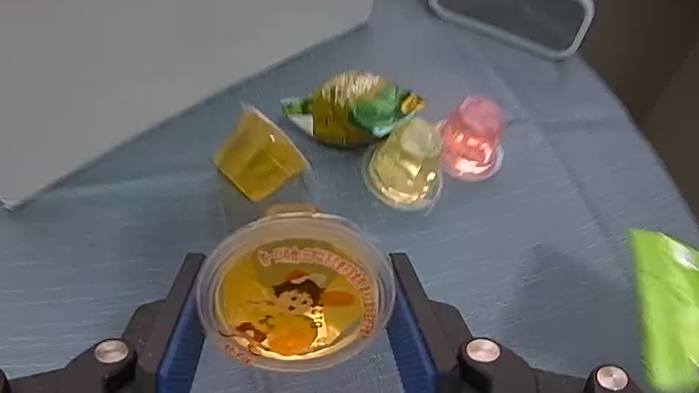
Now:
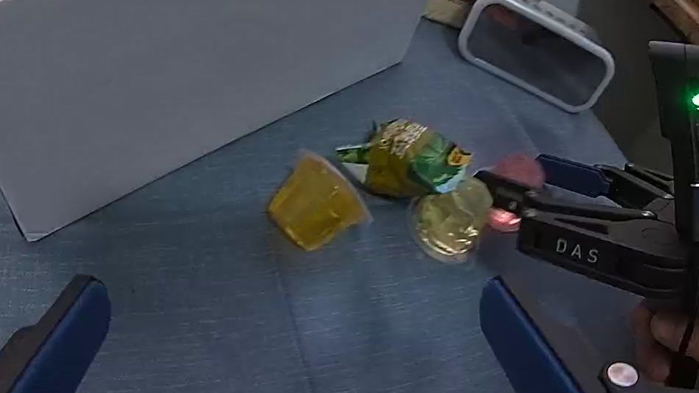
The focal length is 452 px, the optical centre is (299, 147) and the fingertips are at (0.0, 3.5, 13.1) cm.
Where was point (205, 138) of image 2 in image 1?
[163, 102]
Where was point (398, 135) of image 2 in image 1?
[345, 85]
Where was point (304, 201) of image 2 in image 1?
[248, 154]
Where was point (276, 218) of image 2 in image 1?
[225, 173]
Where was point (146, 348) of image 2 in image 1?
[101, 296]
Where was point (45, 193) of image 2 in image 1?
[18, 162]
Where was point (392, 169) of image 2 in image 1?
[336, 118]
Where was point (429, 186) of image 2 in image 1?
[370, 131]
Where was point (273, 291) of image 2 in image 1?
[221, 241]
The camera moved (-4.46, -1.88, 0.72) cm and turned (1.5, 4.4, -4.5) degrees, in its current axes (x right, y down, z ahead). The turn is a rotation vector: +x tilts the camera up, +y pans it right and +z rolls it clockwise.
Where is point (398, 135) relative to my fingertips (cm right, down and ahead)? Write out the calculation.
Match in image 1: (345, 85)
Lens distortion: small
With the camera's turn undone = (345, 85) rotated by (-1.5, -4.4, 4.5) degrees = (314, 100)
Disparity in x = 314 - 398 = -84 px
Pixels from centre = 314 - 299 = 15 px
Depth = (focal length × move right - pixels from centre × move ahead) / disparity = (452 × (-4.46) - 15 × 0.72) / (-84) = (-2015.92 - 10.8) / (-84) = -2026.72 / (-84) = 24.1 cm
Right of the camera = (x - centre x) × depth / focal length = (398 - 299) × 24.1 / 452 = 5.3 cm
Down from the camera = (y - centre y) × depth / focal length = (135 - 147) × 24.1 / 452 = -0.6 cm
Offset = (right, down, depth) - fingertips = (5.3, -0.6, 24.1) - (0.0, 3.5, 13.1) = (5.3, -4.1, 11.0) cm
Would closing now pinch that exact spot? no
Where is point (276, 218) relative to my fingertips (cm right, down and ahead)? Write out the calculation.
Match in image 1: (225, 173)
Lens distortion: small
With the camera's turn undone = (225, 173) rotated by (-1.5, -4.4, 4.5) degrees = (186, 178)
Disparity in x = 186 - 276 = -90 px
Pixels from centre = 186 - 299 = -113 px
Depth = (focal length × move right - pixels from centre × move ahead) / disparity = (452 × (-4.46) - (-113) × 0.72) / (-90) = (-2015.92 - (-81.36)) / (-90) = -1934.56 / (-90) = 21.5 cm
Right of the camera = (x - centre x) × depth / focal length = (276 - 299) × 21.5 / 452 = -1.1 cm
Down from the camera = (y - centre y) × depth / focal length = (218 - 147) × 21.5 / 452 = 3.4 cm
Offset = (right, down, depth) - fingertips = (-1.1, 3.4, 21.5) - (0.0, 3.5, 13.1) = (-1.1, -0.1, 8.4) cm
Would closing now pinch that exact spot? no
